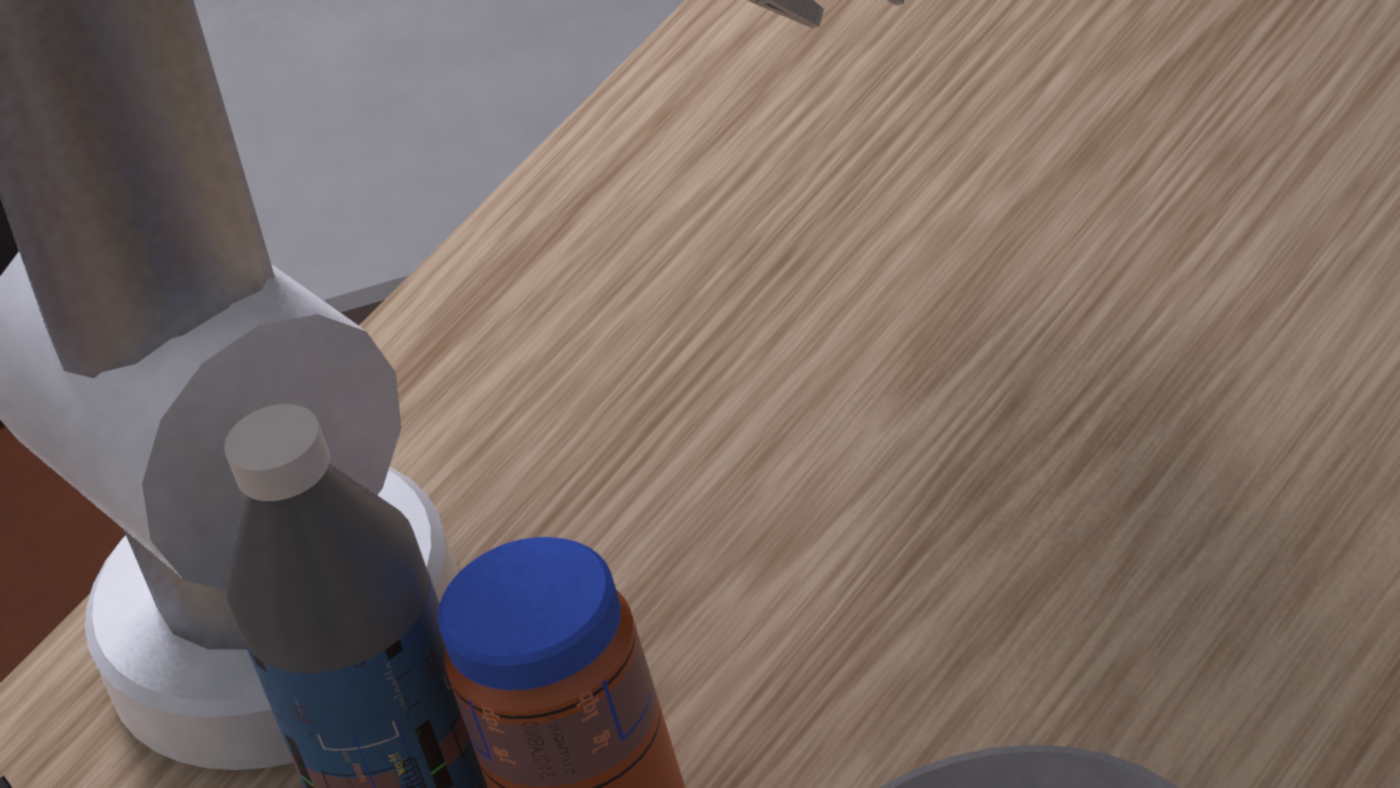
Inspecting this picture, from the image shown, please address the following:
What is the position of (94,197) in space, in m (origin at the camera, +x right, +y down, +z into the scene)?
(-0.190, -0.062, 1.137)

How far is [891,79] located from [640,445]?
227 mm

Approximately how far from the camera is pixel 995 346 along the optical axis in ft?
4.442

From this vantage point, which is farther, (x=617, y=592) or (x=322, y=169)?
(x=322, y=169)

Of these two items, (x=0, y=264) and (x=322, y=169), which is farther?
(x=0, y=264)

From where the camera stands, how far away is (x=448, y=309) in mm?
1439

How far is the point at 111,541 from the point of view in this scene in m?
2.443

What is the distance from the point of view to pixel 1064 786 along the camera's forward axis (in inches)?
45.66

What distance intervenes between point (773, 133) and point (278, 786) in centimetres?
37.4

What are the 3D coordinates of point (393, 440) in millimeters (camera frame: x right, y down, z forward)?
(-104, 16, 1228)

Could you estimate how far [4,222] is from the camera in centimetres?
250.9

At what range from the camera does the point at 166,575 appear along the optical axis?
124.7 cm

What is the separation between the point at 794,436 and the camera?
133.9 centimetres

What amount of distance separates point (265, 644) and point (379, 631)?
0.036 metres

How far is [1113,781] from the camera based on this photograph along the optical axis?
1153mm

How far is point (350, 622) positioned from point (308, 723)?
4.8 centimetres

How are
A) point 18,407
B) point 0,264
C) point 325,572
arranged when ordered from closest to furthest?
point 325,572 < point 18,407 < point 0,264
